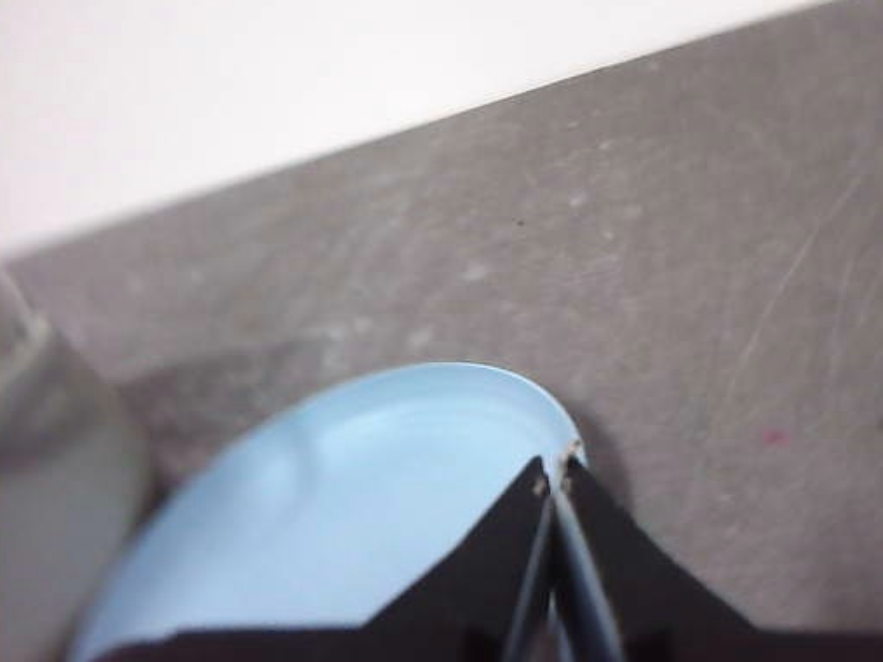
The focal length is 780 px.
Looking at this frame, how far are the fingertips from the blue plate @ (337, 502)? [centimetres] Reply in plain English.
The blue plate @ (337, 502) lies roughly 23.3 centimetres from the fingertips.
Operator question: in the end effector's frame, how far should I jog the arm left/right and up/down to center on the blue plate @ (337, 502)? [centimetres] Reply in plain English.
The sideways and vertical offset from the gripper's axis to the blue plate @ (337, 502) is 9.4 centimetres to the left and 12.3 centimetres down.
